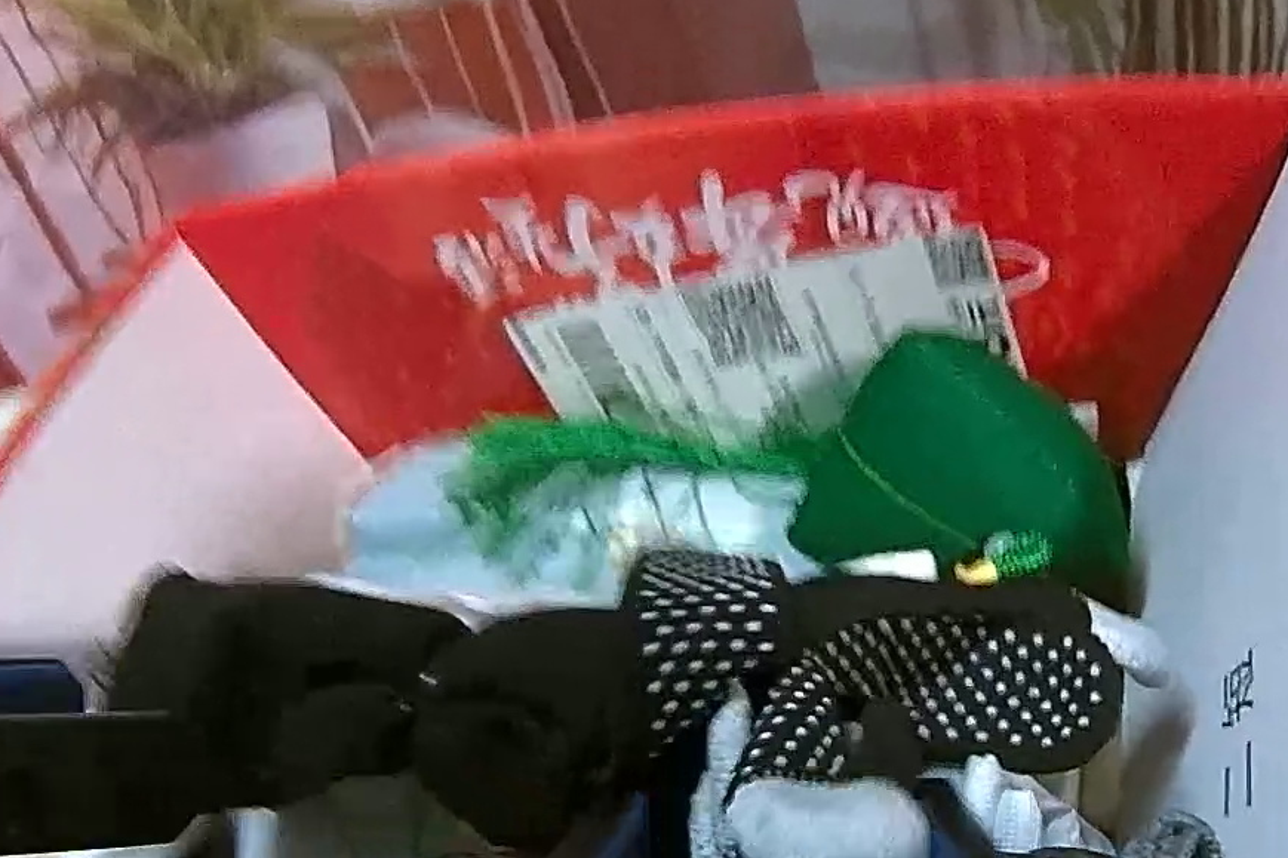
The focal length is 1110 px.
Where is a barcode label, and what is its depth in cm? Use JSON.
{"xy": [740, 314], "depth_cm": 26.3}
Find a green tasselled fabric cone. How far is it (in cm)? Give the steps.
Location: (946, 449)
Edges: (828, 441), (1116, 480)
Span in pixels = √((1116 − 828)² + (480 − 441)²) = 291 px
Real span ≈ 6.0 cm
Depth = focal length × real span / span in pixels = 1110 × 6.0 / 291 = 22.9 cm
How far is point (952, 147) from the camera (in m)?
0.217
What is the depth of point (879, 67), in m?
0.469
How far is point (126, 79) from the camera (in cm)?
50.8
